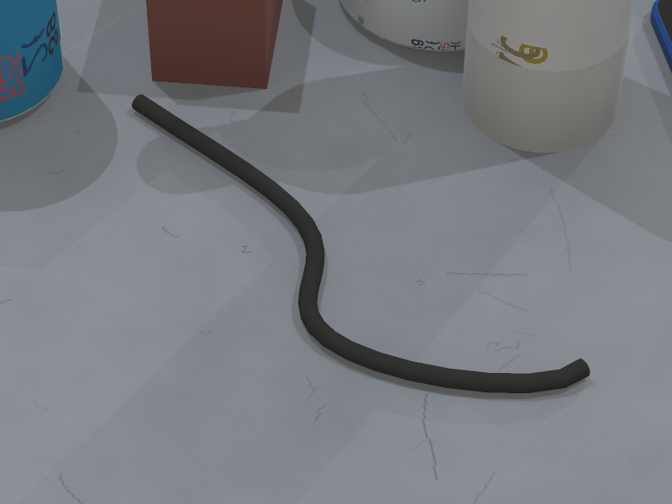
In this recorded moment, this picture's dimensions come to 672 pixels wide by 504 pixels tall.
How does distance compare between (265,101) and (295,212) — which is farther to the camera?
(265,101)

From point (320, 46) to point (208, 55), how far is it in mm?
51

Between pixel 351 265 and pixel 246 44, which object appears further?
pixel 246 44

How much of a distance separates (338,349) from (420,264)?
0.174ft

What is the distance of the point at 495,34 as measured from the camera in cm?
70.6

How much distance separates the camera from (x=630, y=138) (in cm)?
74.2

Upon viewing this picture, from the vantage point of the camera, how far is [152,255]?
697mm

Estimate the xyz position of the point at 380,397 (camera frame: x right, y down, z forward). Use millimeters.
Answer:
(15, 48, 654)

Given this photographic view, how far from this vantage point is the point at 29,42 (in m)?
0.723

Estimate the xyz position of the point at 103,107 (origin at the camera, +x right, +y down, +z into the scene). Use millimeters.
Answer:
(-88, -55, 751)

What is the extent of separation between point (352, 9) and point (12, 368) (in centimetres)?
21.2

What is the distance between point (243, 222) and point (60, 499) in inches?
5.30

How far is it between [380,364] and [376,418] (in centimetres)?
1.9

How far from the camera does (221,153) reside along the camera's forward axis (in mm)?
725

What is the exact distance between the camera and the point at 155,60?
0.754 m

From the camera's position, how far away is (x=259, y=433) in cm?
64.3

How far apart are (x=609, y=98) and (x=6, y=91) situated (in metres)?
0.223

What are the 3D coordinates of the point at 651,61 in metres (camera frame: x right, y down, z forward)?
(0.123, -0.074, 0.772)

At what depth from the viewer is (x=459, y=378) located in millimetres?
652

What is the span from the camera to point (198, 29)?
741 mm
